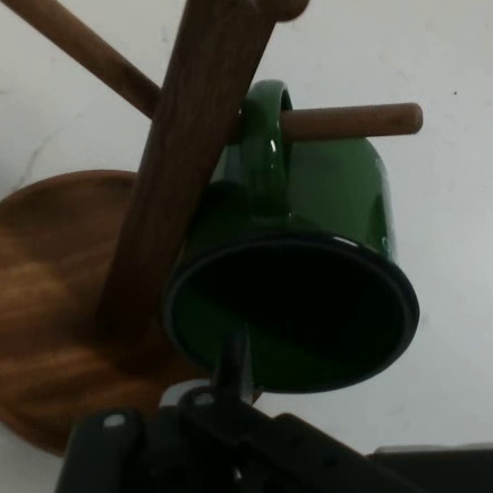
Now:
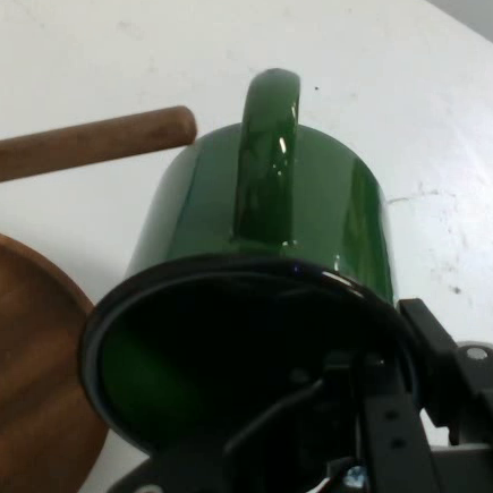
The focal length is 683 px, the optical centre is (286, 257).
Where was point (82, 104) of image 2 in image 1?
hidden
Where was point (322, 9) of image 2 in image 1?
[462, 21]
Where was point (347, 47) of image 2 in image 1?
[483, 57]
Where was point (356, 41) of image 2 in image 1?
[492, 52]
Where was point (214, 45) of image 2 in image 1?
[368, 50]
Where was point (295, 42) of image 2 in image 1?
[437, 51]
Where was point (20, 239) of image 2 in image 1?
hidden
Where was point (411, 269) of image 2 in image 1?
out of view
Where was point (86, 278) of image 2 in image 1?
hidden
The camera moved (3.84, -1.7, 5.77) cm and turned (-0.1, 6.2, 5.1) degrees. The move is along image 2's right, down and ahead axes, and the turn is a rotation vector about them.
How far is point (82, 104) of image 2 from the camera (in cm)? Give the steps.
In image 1: hidden, so can't triangulate
Depth ~ 37.5 cm
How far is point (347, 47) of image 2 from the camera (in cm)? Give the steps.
In image 1: (483, 57)
Lens distortion: small
Corrected for the turn = (483, 57) rotated by (0.1, -6.2, -5.1) degrees = (387, 47)
Parallax in x = 387 - 347 = 40 px
Pixels from centre = 387 - 286 = 101 px
Depth = (focal length * move right - pixels from centre * move ahead) / parallax = (683 * 3.84 - 101 * 5.77) / 40 = (2622.72 - 582.77) / 40 = 2039.95 / 40 = 51.0 cm
